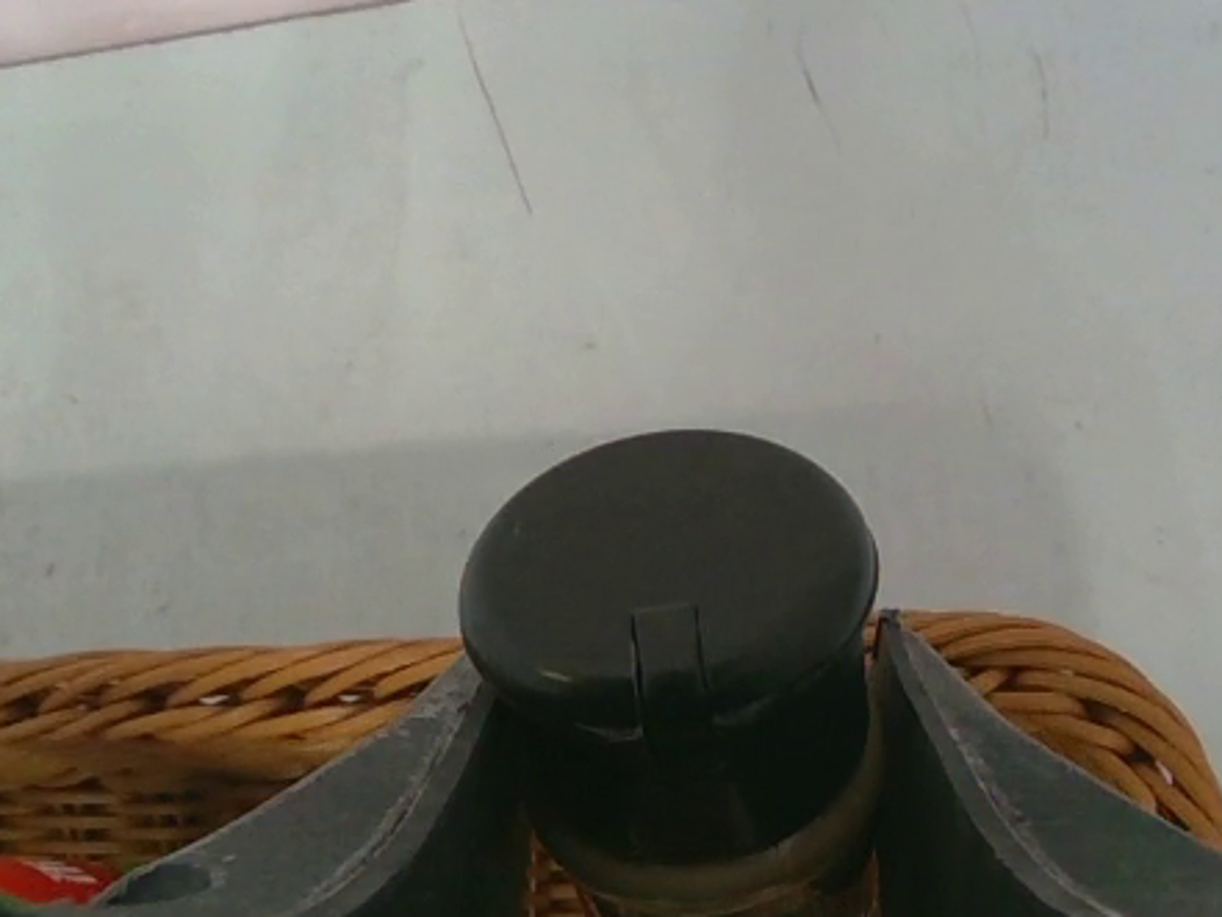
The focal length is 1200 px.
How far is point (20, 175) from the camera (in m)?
0.341
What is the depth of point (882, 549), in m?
0.261
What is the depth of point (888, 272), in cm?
28.0
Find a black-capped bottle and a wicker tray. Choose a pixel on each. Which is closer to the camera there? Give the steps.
Black-capped bottle: at (671, 572), depth ≈ 11.4 cm
Wicker tray: at (92, 754), depth ≈ 22.6 cm
Compare the depths: 11.4 < 22.6
Closer to the camera: black-capped bottle
